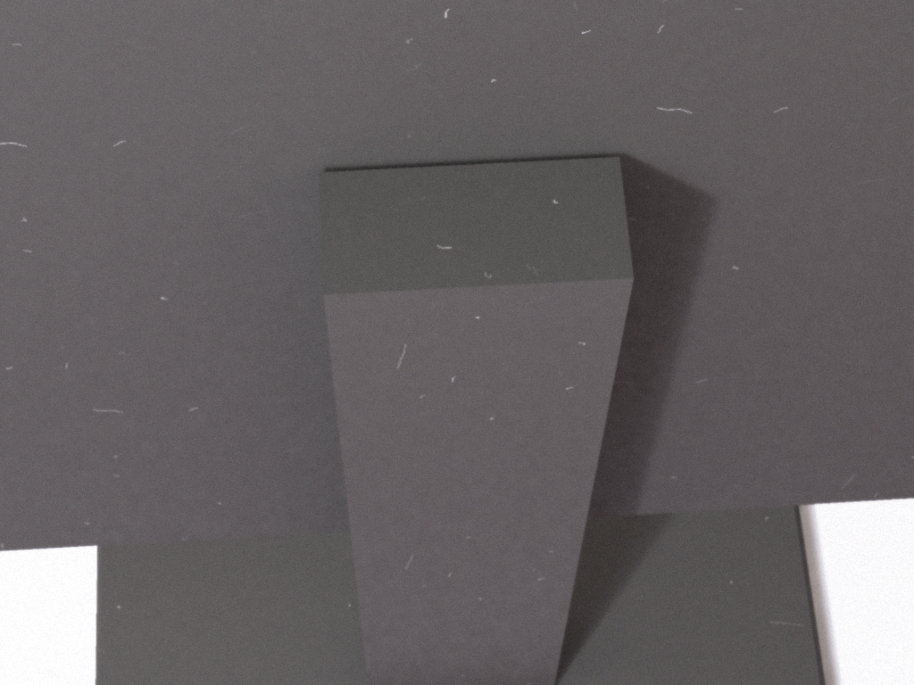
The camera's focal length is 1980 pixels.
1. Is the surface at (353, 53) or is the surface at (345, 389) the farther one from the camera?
surface at (345, 389)
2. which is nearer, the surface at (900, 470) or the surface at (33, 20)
surface at (33, 20)
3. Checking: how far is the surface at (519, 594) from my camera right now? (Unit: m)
0.510
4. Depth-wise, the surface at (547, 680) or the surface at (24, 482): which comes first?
surface at (24, 482)
